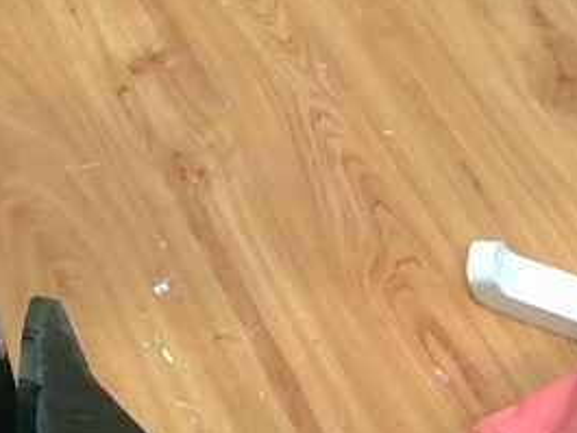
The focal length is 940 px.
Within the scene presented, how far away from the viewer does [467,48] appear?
697mm

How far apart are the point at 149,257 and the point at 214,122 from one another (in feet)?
0.363

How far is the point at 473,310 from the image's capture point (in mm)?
585

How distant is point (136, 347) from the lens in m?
0.516

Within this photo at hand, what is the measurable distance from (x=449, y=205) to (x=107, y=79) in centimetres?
22.8

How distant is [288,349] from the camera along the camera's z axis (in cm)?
54.0

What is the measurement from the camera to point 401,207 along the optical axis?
0.612 meters

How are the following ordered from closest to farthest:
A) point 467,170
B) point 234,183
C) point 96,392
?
1. point 96,392
2. point 234,183
3. point 467,170

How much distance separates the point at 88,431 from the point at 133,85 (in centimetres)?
54.0

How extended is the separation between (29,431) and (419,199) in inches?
21.32

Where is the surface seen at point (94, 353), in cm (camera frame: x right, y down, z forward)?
(-10.6, 7.6, 50.7)

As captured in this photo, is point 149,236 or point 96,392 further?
point 149,236

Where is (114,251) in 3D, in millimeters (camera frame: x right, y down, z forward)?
(-102, 21, 544)

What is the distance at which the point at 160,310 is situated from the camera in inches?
20.92

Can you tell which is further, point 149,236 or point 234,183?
point 234,183

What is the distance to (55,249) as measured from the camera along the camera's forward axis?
0.533m

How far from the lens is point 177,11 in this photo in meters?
0.654

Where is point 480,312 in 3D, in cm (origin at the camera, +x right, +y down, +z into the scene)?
(10.4, 5.5, 58.5)

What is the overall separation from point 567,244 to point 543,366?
88 mm

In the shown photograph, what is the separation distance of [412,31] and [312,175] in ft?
0.499

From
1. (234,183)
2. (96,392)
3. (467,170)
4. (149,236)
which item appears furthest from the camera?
(467,170)

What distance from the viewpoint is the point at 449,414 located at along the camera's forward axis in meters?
0.546
